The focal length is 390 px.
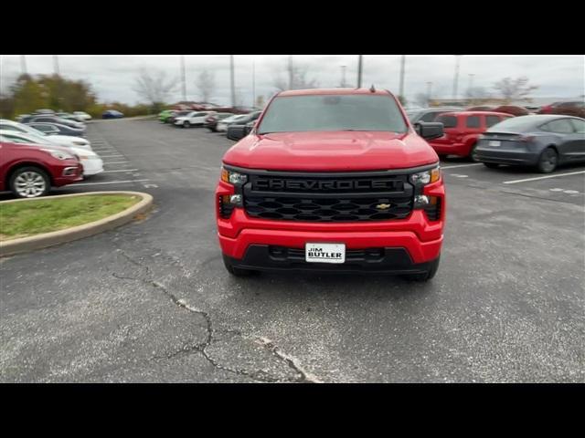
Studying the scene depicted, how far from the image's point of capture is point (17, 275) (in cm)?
415

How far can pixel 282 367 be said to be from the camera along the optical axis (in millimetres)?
2574

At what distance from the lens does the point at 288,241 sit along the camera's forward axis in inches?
121

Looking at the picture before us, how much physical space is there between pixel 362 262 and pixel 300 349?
0.81 m

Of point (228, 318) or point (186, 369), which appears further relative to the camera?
point (228, 318)

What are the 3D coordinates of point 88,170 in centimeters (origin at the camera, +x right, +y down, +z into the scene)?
(-514, -123, 991)

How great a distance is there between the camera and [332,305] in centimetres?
336

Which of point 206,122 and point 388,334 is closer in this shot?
point 388,334

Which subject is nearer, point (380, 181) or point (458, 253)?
point (380, 181)

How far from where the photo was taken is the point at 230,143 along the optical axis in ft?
71.4

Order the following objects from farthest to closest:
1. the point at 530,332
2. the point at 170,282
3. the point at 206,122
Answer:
the point at 206,122, the point at 170,282, the point at 530,332

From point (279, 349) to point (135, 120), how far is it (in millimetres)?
59846

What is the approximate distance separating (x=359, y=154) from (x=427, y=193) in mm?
618

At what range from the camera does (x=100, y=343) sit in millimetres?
2887

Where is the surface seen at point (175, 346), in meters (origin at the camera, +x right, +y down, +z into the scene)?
(-0.84, 0.91, 2.82)

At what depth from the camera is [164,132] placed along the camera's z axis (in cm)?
3266

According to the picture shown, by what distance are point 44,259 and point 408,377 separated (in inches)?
165

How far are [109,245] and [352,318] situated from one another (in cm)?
337

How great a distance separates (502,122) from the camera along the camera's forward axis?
1069 centimetres

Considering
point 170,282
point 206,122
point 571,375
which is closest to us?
point 571,375

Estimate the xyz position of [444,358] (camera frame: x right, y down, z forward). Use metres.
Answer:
(1.02, 0.93, 2.64)

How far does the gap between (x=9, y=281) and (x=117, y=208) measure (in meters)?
2.39

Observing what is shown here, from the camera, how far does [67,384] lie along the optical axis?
2461mm
